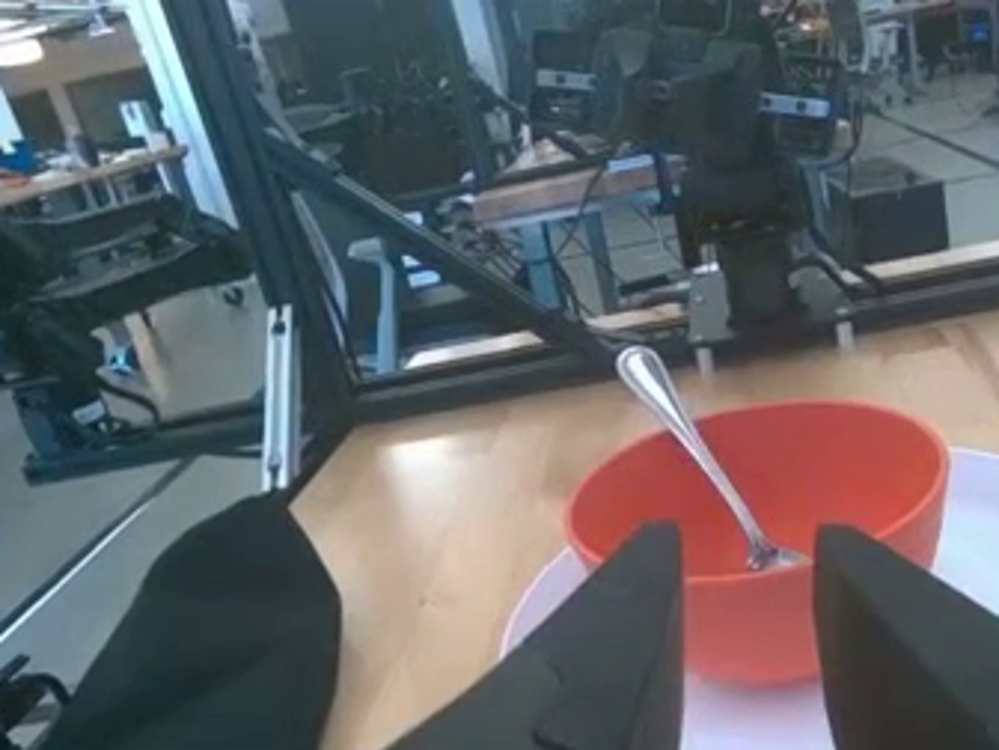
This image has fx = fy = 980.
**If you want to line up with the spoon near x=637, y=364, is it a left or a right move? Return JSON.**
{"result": "left"}

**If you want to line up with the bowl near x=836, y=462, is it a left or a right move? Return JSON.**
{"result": "right"}

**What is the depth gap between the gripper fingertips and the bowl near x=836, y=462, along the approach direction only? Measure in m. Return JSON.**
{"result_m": 0.298}

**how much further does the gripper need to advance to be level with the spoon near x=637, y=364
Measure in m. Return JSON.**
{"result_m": 0.330}

